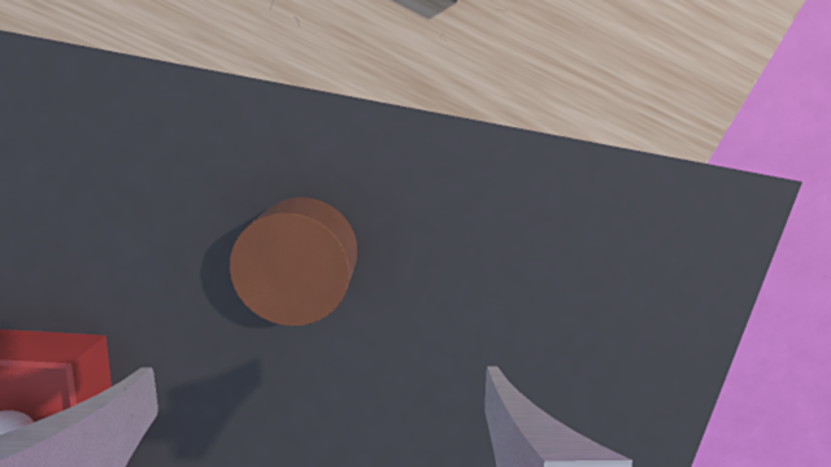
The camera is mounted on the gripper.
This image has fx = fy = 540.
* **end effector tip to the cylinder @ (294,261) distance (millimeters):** 101
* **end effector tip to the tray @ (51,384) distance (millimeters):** 228
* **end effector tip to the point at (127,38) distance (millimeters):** 195
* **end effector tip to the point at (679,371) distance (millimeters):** 222
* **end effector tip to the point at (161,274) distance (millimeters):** 168
